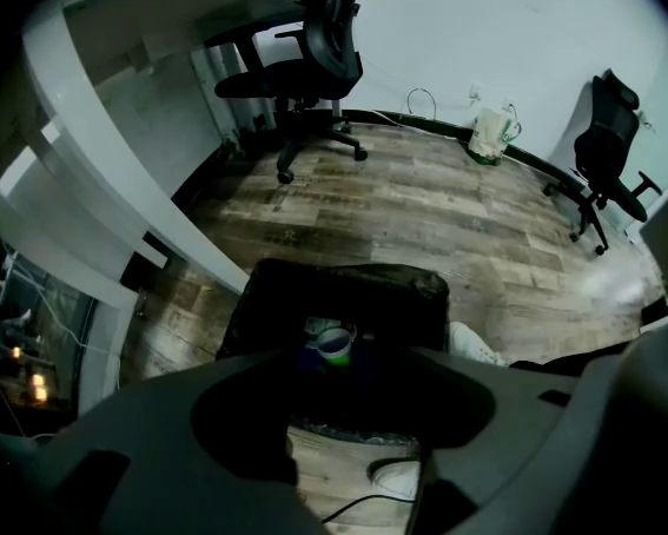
> Calculate the distance from the plank floor at (x=477, y=215) to the surface at (x=232, y=243).
1020 millimetres or so.
> Of the trash bin at (x=384, y=285) and the surface at (x=323, y=152), which has the smaller depth?
The nearer one is the trash bin at (x=384, y=285).
> How far into the scene is the surface at (x=397, y=165), counting from the camera?
Roughly 788 millimetres from the viewpoint.
> For the log: distance between the trash bin at (x=384, y=285) and the surface at (x=370, y=101)?
It's about 1324 millimetres.
